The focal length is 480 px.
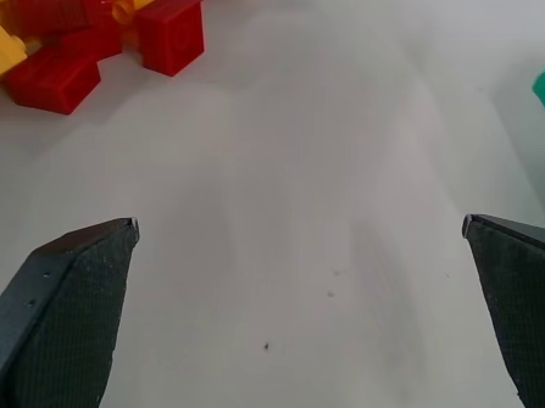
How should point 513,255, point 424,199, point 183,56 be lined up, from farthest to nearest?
point 183,56 > point 424,199 > point 513,255

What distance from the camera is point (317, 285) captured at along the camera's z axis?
165 millimetres

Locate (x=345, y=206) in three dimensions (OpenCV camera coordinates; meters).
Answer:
(0.029, 0.001, 0.190)

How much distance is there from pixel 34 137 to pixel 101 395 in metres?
0.164

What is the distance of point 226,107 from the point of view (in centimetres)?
23.3

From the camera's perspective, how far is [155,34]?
231 millimetres

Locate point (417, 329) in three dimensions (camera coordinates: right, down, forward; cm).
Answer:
(4.7, 4.0, 15.4)

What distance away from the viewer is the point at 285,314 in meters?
0.157

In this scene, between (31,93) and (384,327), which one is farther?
(31,93)

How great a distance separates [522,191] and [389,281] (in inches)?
3.02

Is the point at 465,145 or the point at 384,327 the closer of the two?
the point at 384,327

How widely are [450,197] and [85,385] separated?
160 millimetres

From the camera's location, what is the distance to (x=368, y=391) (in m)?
0.140

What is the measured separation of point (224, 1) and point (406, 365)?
246mm

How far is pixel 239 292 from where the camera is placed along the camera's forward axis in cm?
16.2

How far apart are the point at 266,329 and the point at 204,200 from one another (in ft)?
0.201

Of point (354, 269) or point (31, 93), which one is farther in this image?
point (31, 93)

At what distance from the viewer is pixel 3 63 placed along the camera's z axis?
0.677 ft

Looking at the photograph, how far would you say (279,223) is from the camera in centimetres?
18.3

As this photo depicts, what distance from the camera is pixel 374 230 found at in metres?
0.182

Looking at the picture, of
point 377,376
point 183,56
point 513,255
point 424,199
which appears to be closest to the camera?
point 513,255

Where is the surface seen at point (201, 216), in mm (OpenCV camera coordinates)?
(-27, 5, 185)

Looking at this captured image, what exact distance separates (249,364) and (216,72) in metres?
0.161
